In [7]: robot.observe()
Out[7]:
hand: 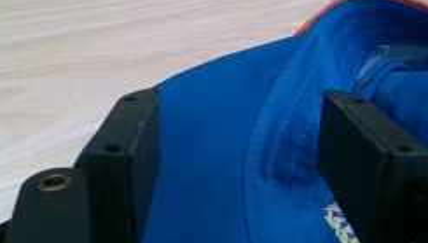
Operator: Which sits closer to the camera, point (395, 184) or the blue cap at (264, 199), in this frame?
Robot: point (395, 184)
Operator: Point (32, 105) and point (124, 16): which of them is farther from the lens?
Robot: point (124, 16)
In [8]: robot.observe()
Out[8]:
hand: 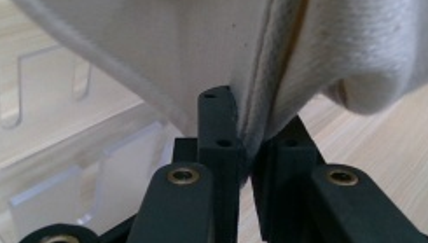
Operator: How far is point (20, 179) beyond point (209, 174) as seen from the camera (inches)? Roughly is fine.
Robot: 5 in
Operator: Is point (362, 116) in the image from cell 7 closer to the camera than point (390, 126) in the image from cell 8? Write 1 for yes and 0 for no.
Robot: 1
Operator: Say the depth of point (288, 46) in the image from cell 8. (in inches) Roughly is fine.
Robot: 3 in
